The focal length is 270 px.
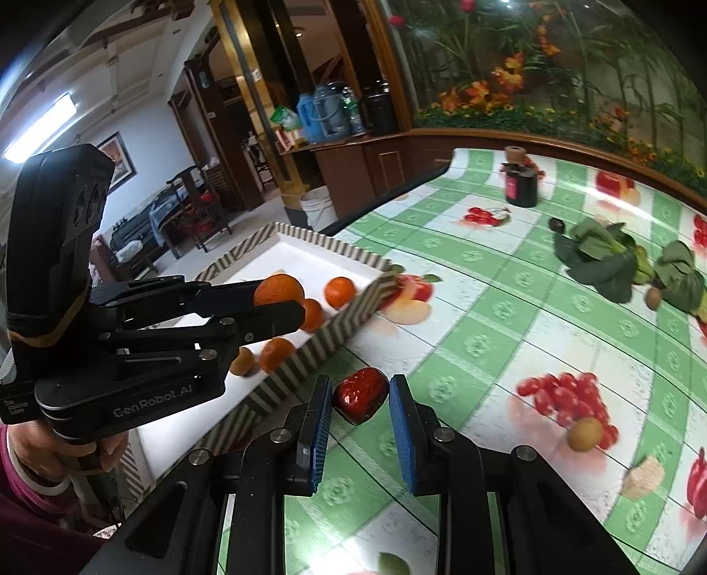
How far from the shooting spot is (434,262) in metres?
0.294

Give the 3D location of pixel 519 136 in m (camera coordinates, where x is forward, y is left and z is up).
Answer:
(0.756, -0.645, 0.701)

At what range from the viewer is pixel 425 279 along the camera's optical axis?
279 mm

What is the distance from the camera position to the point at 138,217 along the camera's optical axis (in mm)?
2819

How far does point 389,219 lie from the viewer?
399mm

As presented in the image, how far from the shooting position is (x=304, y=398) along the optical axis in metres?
0.213

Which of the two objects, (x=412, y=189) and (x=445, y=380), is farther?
(x=412, y=189)

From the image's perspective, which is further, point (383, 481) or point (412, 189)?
point (412, 189)

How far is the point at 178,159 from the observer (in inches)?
127.18

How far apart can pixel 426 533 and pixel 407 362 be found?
0.434 feet

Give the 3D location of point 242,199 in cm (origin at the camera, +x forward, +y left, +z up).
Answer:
(321.2, 152.1, 155.4)

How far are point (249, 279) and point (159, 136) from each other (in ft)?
15.785

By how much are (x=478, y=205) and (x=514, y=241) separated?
0.377 feet

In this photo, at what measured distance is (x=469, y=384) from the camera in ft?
0.604

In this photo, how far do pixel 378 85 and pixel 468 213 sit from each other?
1336 mm

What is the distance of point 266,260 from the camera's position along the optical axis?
0.371 m

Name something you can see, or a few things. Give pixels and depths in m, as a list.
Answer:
- tray [309, 261]: 0.341 m
- red date [360, 394]: 0.110 m

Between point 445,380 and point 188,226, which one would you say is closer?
point 445,380
